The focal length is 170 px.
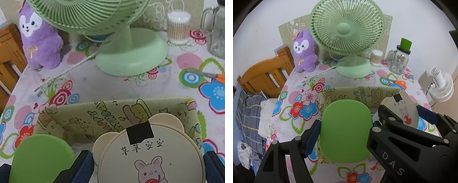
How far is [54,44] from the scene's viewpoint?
42.3 cm

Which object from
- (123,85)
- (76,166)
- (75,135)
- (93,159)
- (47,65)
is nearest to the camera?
(76,166)

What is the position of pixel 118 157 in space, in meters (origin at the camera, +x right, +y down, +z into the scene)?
(0.003, 0.045, 0.111)

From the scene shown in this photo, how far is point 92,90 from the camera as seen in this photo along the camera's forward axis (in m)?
0.360

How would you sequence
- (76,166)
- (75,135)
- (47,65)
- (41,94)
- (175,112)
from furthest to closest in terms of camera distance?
(47,65)
(41,94)
(75,135)
(175,112)
(76,166)

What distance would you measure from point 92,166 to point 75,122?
12.4 centimetres

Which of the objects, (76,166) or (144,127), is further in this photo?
(144,127)

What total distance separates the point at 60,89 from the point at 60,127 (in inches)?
6.55

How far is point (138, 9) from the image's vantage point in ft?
0.757

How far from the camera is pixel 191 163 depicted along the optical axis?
96 millimetres

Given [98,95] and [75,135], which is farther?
[98,95]

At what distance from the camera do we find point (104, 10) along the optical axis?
0.218 metres

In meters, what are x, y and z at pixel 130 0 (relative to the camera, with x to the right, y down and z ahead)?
(0.019, -0.123, 0.208)

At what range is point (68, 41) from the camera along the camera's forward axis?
20.44 inches

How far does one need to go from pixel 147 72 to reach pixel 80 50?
220mm

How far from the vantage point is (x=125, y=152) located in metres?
0.112

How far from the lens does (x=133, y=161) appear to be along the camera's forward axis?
0.352 feet

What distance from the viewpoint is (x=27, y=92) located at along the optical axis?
42.7 cm

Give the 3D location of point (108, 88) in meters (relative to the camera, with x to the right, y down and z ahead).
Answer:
(-0.008, -0.006, 0.351)

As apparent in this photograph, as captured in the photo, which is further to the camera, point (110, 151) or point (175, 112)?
point (175, 112)

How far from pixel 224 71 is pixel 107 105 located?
266 mm

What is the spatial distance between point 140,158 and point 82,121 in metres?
0.131

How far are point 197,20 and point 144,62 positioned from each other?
0.217 metres
